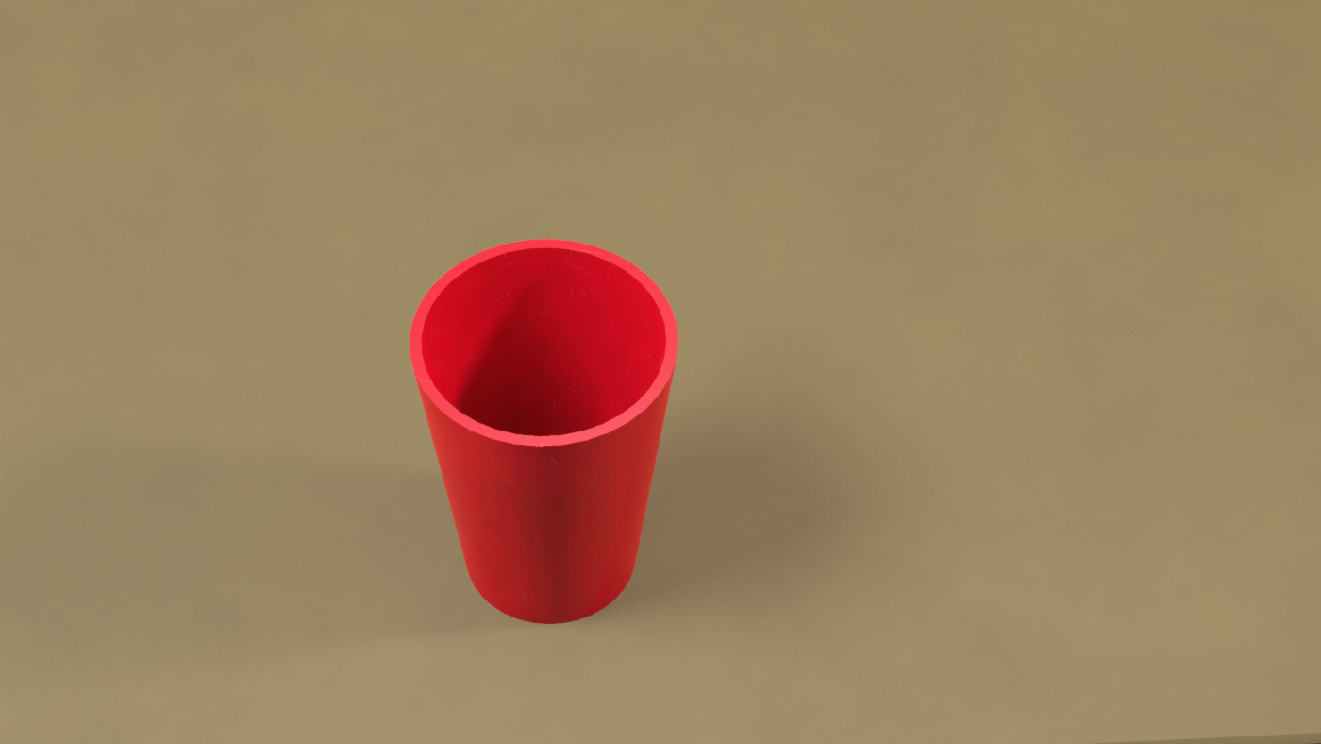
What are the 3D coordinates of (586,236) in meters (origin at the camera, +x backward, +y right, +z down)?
(-0.845, -0.023, -0.042)

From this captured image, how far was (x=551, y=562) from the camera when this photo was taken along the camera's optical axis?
72.5 centimetres

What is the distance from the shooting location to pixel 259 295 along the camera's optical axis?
0.828 m

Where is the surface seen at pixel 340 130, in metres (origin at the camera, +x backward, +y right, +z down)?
(-0.872, -0.102, -0.077)

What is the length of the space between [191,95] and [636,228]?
0.154 metres

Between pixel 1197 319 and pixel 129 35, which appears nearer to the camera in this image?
pixel 1197 319

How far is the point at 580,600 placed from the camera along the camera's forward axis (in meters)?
0.746

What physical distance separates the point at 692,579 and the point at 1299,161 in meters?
0.252

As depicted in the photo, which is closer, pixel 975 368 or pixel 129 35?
pixel 975 368

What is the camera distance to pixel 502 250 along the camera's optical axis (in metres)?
0.716

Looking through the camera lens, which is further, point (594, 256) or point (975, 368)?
point (975, 368)

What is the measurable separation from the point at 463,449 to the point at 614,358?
6.3 cm

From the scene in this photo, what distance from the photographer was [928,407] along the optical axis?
2.639ft

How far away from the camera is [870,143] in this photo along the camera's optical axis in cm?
87.1

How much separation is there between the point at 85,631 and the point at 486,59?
24.5 centimetres

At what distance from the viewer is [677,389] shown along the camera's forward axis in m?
0.807

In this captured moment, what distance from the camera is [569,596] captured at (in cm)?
74.3
